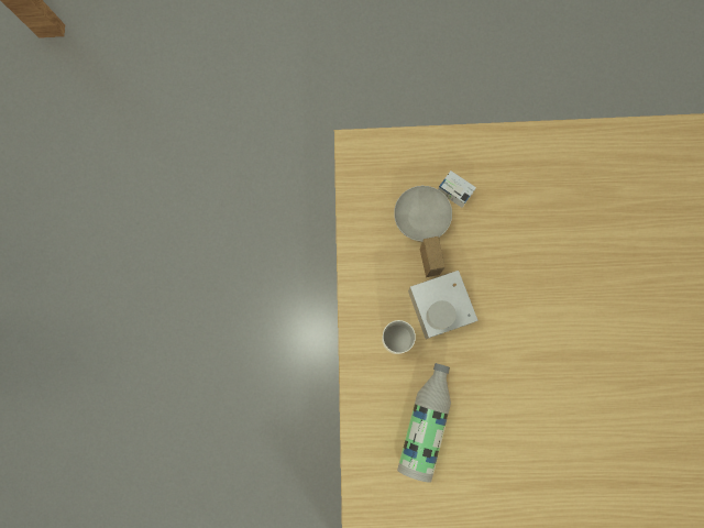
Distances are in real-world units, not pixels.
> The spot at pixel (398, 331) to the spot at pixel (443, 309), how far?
5.6 inches
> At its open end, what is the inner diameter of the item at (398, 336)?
2.3 inches
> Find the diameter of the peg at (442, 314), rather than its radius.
2.0 inches
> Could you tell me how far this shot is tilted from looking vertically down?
11°
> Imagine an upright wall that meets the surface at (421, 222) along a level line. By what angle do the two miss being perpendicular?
0°
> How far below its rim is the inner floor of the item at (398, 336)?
4.0 inches
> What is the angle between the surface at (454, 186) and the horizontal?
1°
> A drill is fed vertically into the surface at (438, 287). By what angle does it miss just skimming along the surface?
90°
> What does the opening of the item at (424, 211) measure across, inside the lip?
4.6 inches
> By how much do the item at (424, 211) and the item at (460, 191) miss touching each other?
0.4 inches
